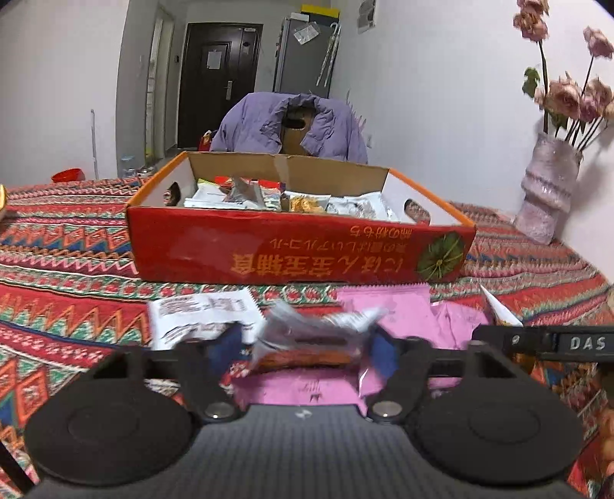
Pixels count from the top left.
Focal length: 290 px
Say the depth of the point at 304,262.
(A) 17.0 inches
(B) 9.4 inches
B
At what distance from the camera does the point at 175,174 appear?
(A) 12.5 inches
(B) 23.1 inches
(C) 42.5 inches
A
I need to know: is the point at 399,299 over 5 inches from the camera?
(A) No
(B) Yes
B
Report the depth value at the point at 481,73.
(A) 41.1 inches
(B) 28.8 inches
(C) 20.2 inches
B
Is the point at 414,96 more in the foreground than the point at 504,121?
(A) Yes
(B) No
B
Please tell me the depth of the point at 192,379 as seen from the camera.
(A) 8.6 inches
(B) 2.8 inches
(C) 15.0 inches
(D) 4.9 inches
B
